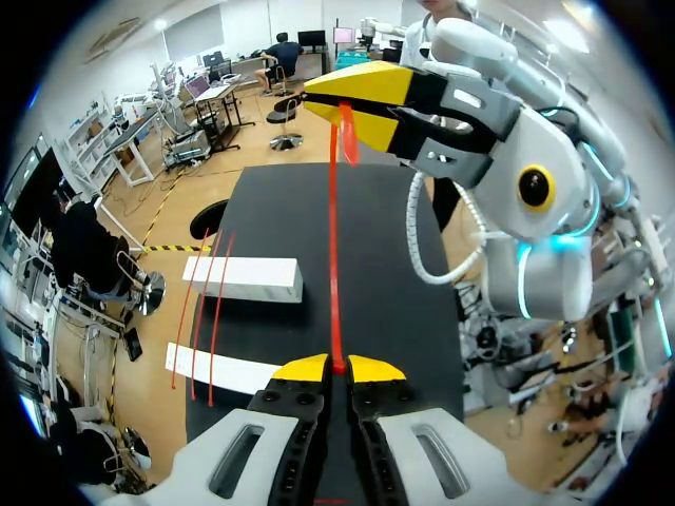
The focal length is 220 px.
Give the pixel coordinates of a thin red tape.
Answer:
[334, 242]

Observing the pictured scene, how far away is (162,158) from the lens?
2158 millimetres

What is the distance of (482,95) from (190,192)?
8.022 feet

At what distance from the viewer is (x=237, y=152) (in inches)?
82.48

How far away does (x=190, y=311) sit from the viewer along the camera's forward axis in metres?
1.26

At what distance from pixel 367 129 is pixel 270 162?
219.7cm

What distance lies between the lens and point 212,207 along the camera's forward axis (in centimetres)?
81.7

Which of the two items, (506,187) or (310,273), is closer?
(506,187)

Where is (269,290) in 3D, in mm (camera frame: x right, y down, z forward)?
(-155, 63, 454)

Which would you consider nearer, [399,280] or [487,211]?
[487,211]

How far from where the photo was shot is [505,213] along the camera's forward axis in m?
0.11

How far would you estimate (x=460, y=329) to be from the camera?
1.11 metres

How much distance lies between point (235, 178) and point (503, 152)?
2216mm

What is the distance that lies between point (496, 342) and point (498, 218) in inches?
51.64

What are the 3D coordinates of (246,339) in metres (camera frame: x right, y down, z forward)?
(-0.228, 0.188, 0.472)

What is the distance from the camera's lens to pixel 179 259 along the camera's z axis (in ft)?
4.74

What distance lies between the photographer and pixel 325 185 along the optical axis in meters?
0.72

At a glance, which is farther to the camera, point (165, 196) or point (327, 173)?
point (165, 196)
